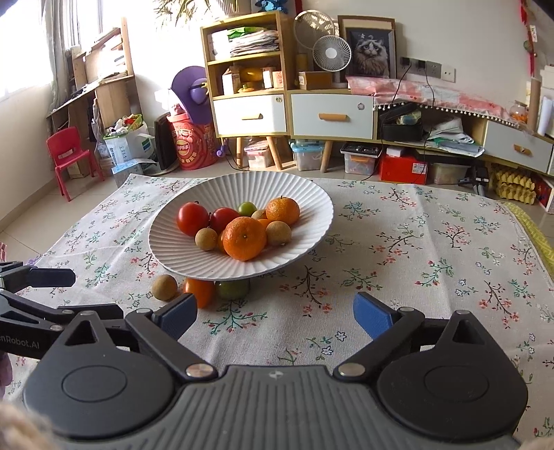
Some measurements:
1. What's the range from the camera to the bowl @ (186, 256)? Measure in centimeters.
Around 25.4 centimeters.
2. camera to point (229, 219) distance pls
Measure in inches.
11.4 inches or so.
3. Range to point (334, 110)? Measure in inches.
It's 38.8 inches away.
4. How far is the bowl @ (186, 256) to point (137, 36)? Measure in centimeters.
I get 186.9 centimeters.
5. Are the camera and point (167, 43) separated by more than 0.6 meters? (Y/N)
Y
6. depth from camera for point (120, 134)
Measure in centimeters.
Estimated at 129.6 centimeters.
